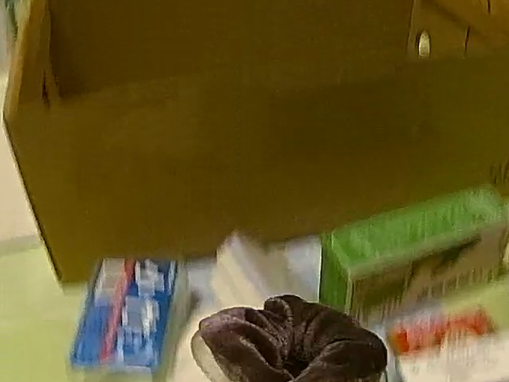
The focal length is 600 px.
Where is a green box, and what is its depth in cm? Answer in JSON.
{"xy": [384, 264], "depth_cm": 30.8}
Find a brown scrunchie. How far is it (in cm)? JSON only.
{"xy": [295, 362], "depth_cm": 14.7}
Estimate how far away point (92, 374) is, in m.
0.286
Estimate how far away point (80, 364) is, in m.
0.285
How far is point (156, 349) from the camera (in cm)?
29.3
